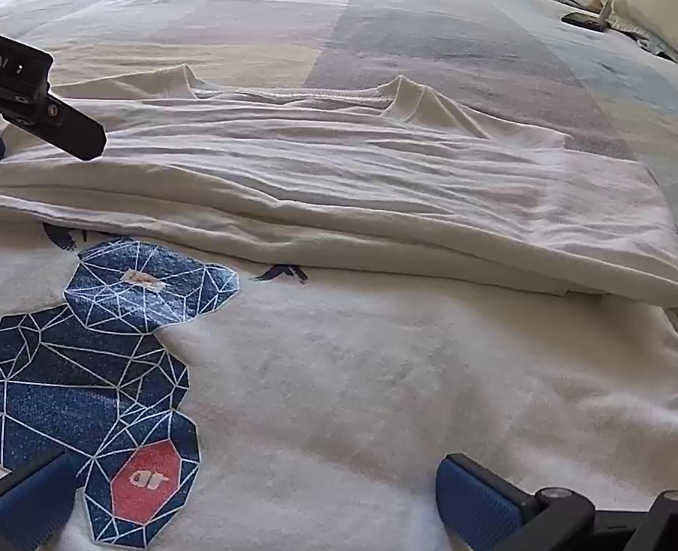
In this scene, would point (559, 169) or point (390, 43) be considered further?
point (390, 43)

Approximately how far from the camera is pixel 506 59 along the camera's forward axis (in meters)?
0.505

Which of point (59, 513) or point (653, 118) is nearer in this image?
point (59, 513)

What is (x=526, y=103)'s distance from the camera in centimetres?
40.4

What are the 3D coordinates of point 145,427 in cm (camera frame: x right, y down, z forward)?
(-5.5, 4.3, 14.9)

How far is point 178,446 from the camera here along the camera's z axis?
14.5 cm

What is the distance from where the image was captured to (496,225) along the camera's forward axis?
23.1 centimetres

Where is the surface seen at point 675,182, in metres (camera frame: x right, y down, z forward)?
(0.238, -0.069, 0.338)

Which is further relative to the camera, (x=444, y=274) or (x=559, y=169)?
(x=559, y=169)

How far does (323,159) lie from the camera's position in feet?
0.883

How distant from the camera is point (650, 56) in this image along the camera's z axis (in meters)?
0.722

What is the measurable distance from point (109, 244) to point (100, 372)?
0.233ft

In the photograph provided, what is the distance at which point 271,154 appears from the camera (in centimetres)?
27.0

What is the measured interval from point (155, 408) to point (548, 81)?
453mm

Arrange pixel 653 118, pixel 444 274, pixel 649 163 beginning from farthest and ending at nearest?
pixel 653 118
pixel 649 163
pixel 444 274

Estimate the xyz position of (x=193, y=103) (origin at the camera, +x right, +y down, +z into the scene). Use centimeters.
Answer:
(-8.6, -10.7, 32.4)

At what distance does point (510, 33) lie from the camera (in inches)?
24.83

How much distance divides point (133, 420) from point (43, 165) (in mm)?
166

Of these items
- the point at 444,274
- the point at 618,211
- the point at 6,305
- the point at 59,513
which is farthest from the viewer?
the point at 618,211

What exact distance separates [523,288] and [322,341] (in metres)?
0.086

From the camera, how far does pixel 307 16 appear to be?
58.1cm

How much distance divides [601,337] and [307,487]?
0.124 metres
